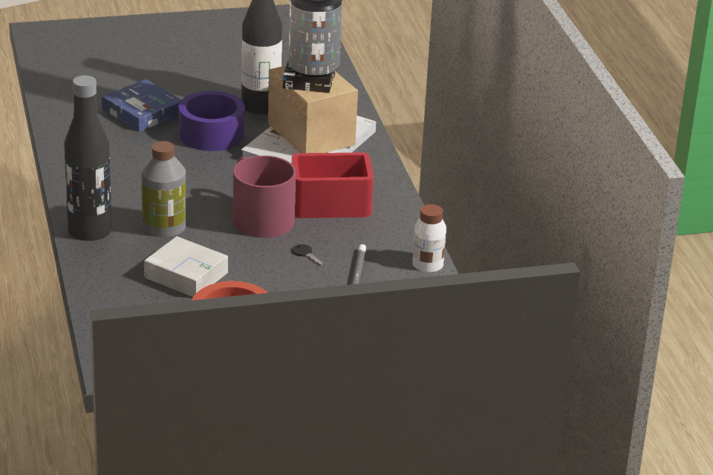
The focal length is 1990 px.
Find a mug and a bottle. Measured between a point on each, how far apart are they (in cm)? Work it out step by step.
Mug: pixel (264, 196), depth ~ 269.5 cm
Bottle: pixel (163, 192), depth ~ 268.3 cm
Offset in the image plane ~ 13.5 cm
Depth offset = 269.5 - 268.3 = 1.2 cm
Total distance = sqrt(offset in the image plane**2 + depth offset**2) = sqrt(13.5**2 + 1.2**2) = 13.6 cm
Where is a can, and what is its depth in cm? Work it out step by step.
Position in the image: (315, 36)
Edges: (289, 37), (340, 38)
Apparent size = sqrt((340 - 289)**2 + (38 - 37)**2) = 51 px
True size ~ 7.3 cm
Depth = focal length * true size / apparent size = 1990 * 7.3 / 51 = 284.8 cm
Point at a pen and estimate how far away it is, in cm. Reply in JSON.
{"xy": [359, 264], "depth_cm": 266.6}
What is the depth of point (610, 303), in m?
2.68
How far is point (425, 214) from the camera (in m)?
2.64
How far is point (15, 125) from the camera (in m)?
4.71
